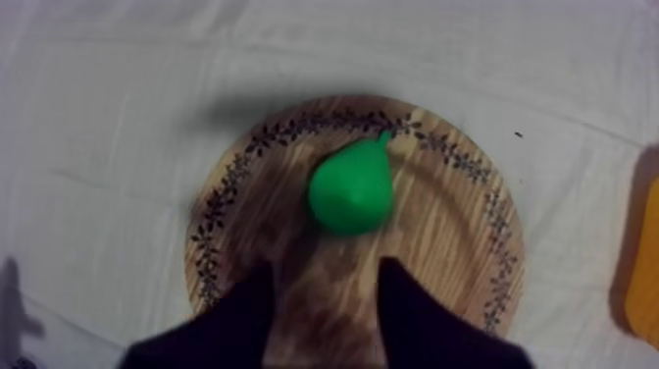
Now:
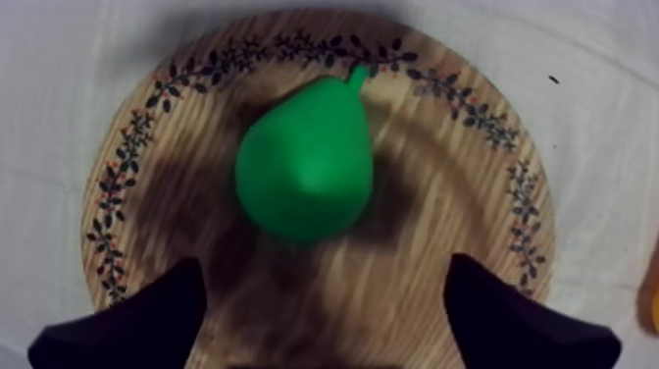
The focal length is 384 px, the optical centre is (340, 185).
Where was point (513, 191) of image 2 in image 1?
[489, 211]
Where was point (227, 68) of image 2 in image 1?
[300, 130]
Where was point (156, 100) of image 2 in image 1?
[252, 148]
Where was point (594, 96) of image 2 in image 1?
[552, 144]
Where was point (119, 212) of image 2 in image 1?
[219, 221]
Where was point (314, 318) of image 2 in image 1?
[352, 301]
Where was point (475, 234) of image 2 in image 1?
[464, 240]
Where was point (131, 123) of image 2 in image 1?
[234, 161]
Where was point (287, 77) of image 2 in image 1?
[340, 137]
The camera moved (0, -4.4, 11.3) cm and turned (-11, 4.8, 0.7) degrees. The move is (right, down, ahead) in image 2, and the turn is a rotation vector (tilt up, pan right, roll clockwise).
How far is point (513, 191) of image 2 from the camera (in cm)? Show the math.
Same point in image 1: (489, 211)
Lens distortion: too large to triangulate
Depth by eye ≈ 21.3 cm
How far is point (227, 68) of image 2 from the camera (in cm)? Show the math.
Same point in image 1: (300, 130)
Lens distortion: too large to triangulate
Depth by eye ≈ 19.4 cm
